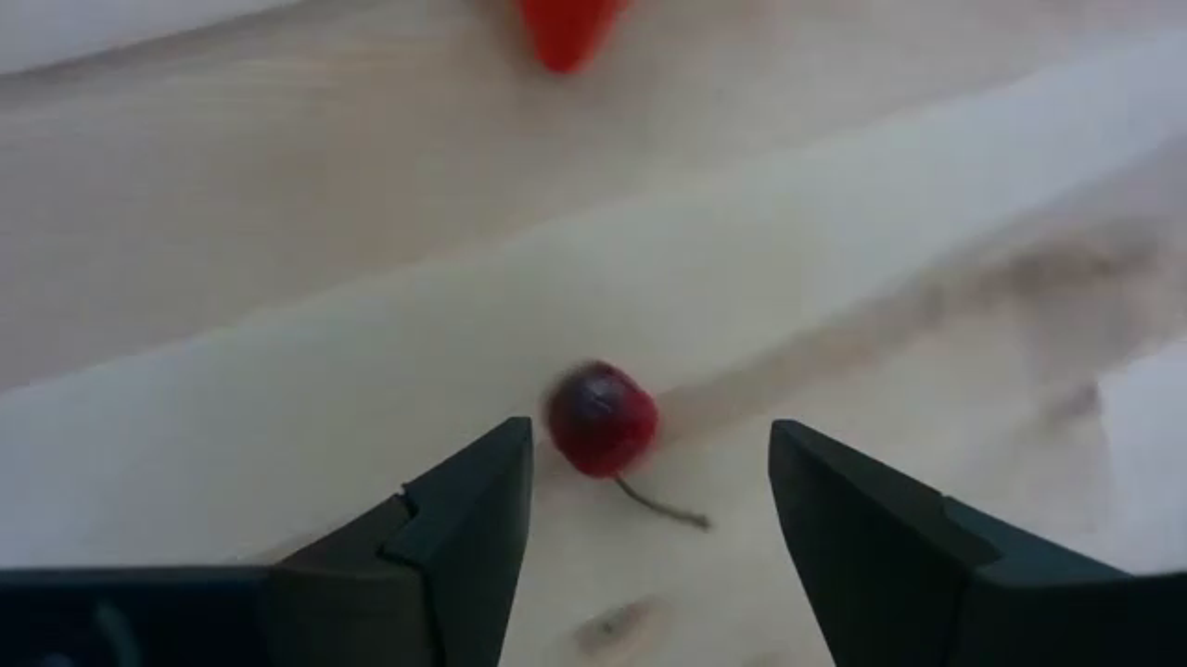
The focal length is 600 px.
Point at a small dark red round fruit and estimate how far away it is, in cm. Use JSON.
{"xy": [603, 414], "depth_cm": 11.6}
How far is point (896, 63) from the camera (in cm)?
14.6
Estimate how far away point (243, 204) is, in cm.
11.2
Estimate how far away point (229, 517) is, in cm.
11.7
